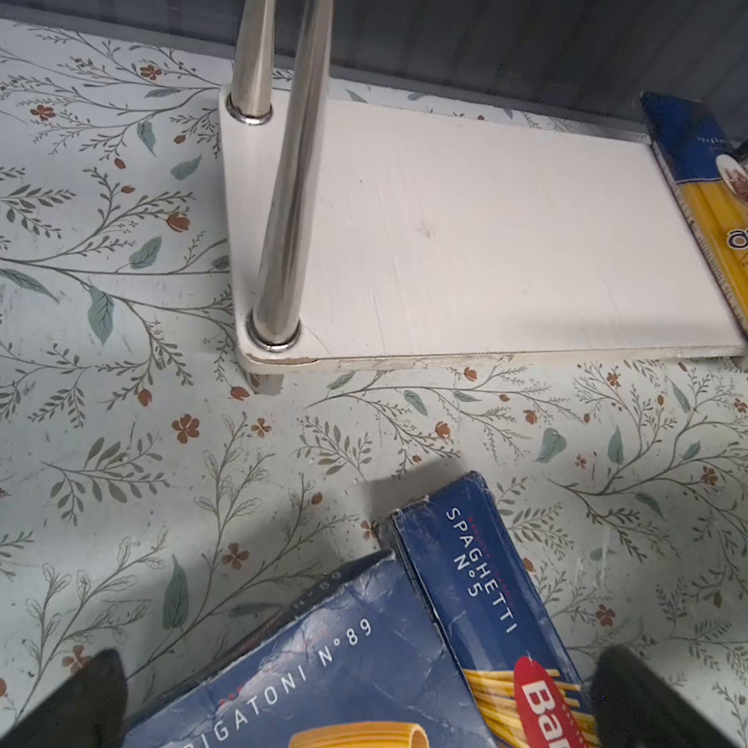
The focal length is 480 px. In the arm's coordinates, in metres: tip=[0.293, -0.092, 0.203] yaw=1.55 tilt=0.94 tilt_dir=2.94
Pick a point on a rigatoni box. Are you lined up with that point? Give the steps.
Rigatoni box: at (304, 712)
Spot straight below the gripper: (283, 666)
Error right in the image ≈ 0.009 m
Error up in the image ≈ -0.016 m
Image right, in the arm's axes = (cos(yaw), sin(yaw)) = (cos(1.55), sin(1.55)) = (0.021, 1.000)
Image up, in the arm's axes = (-sin(yaw), cos(yaw)) = (-1.000, 0.021)
Move = error right · image right + error up · image up = 0.009 · (0.021, 1.000) + (-0.016) · (-1.000, 0.021) = (0.016, 0.009) m
New position = tip + move = (0.293, -0.092) + (0.016, 0.009) = (0.309, -0.083) m
Distance to move = √(0.016² + 0.009²) = 0.018 m
Lined up (within 0.02 m)? 0.018 < 0.02, so yes
